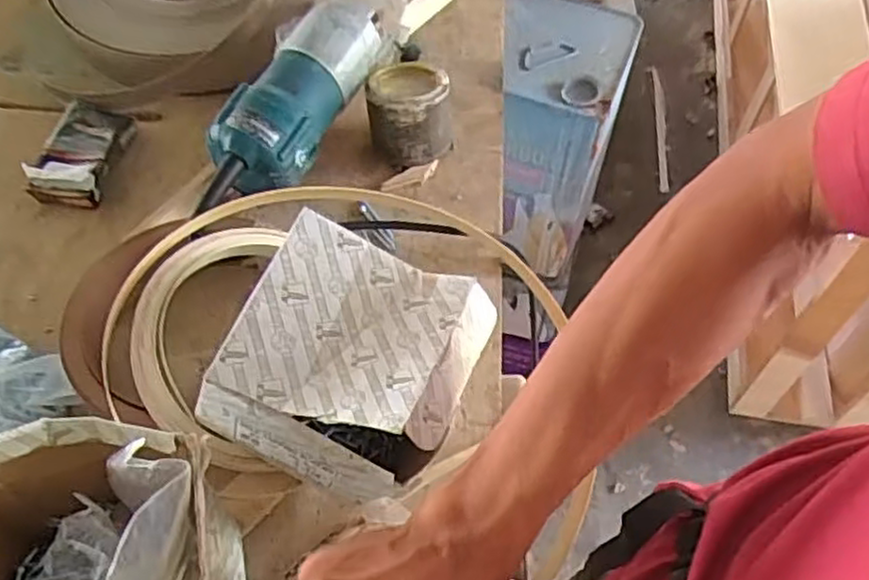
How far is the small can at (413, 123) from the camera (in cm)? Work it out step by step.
Endpoints: (400, 60), (400, 172)
Actual size: about 10.2 cm
Size in pixels = 172 - 60 = 112 px
Focal length: about 720 px
Distance = focal length * actual size / size in pixels = 720 * 10.2 / 112 = 65.6 cm
